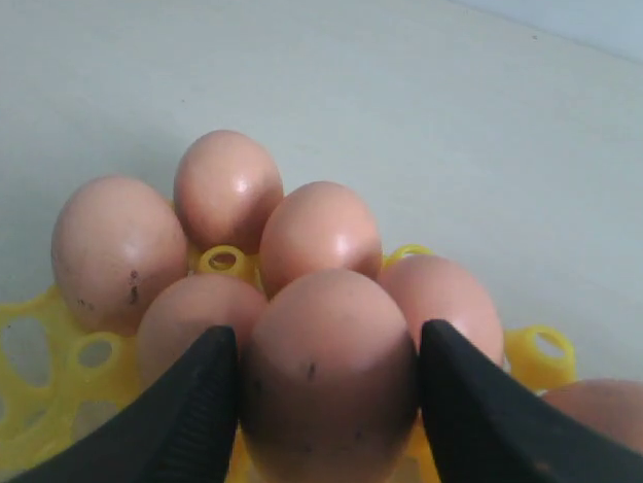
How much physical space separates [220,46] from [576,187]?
0.830 feet

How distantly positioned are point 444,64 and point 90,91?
236 mm

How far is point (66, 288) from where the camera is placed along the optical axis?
164 millimetres

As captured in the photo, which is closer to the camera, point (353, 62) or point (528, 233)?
point (528, 233)

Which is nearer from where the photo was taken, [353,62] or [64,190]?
[64,190]

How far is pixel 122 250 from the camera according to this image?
0.16 metres

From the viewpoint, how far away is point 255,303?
141 millimetres

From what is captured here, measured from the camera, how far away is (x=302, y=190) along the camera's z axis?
0.17 m

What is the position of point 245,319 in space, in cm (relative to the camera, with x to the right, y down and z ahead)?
(-2.0, 2.1, 13.5)

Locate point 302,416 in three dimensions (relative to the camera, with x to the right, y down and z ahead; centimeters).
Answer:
(-0.4, 3.5, 10.2)

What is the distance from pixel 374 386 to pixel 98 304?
10.0 centimetres

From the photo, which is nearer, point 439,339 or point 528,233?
point 439,339

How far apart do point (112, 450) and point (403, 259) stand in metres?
0.10

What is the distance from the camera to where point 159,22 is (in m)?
0.39

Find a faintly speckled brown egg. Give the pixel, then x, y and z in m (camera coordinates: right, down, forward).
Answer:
[328, 400], at (0.001, 0.031, 0.101)

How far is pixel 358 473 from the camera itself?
0.339 ft

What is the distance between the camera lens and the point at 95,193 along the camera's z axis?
16.3 cm

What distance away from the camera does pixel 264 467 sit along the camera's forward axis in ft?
0.36
